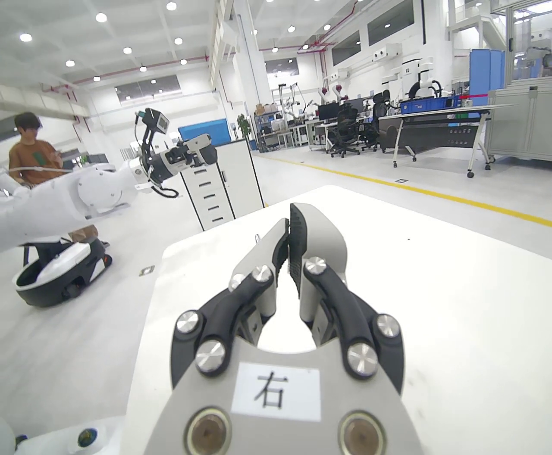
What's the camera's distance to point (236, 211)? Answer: Point (236, 211) sits about 250.0 cm away.
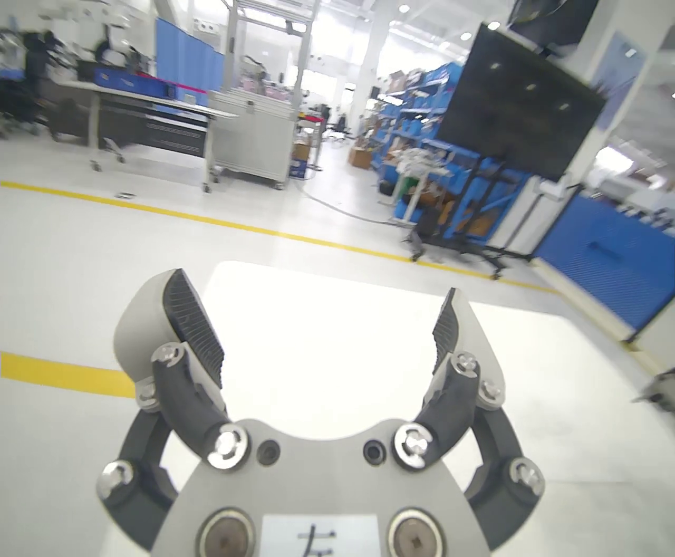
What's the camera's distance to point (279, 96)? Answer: Point (279, 96) sits about 294.6 cm away.
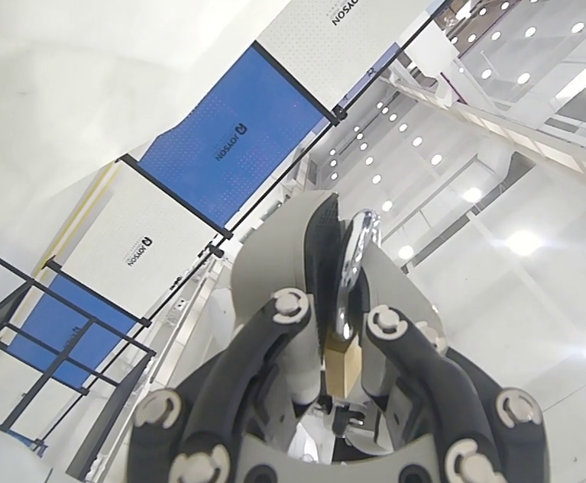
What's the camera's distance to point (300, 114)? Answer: Point (300, 114) sits about 307.4 cm away.
